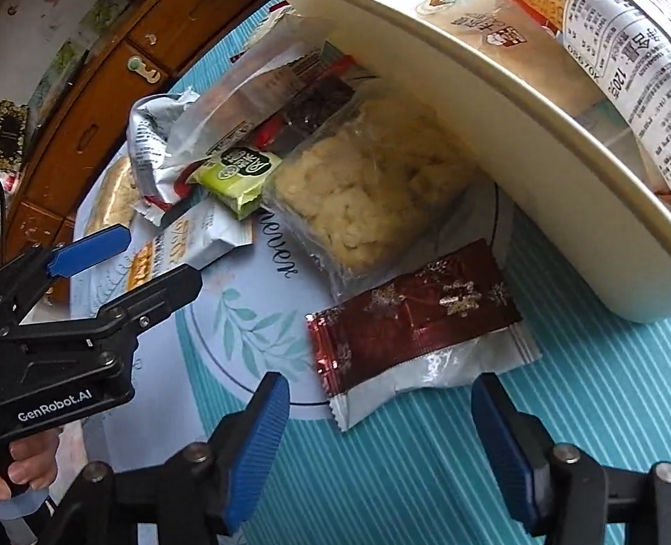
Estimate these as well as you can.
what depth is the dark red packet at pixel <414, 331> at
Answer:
About 5.5 in from the camera.
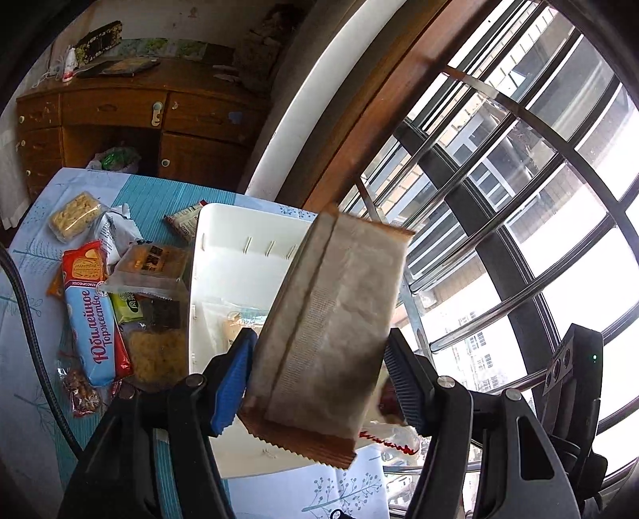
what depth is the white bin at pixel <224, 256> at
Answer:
About 14.5 in from the camera.
